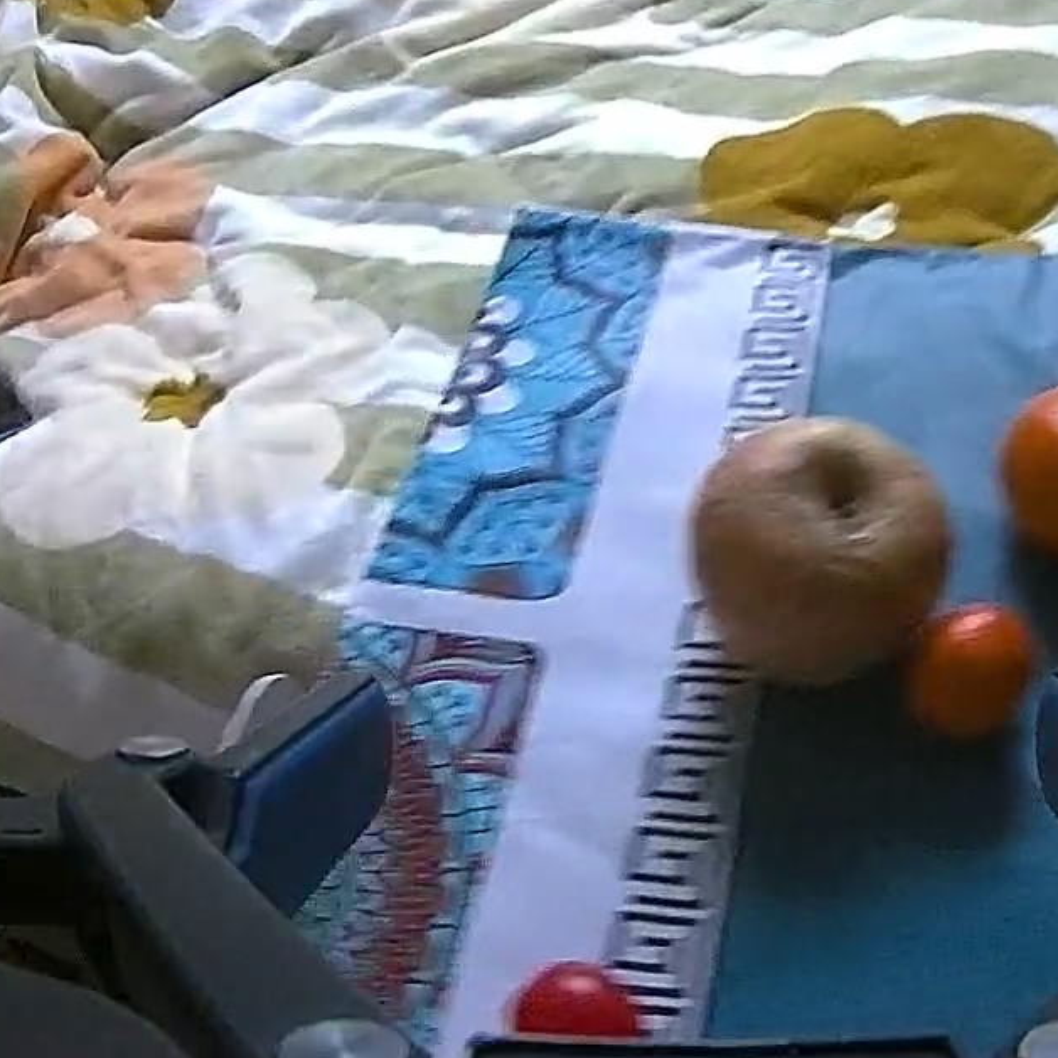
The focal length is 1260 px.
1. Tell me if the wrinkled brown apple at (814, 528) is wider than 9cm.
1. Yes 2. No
2.
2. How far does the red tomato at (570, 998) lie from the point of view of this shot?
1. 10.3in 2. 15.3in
1.
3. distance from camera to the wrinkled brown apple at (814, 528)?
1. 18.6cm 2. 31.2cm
2.
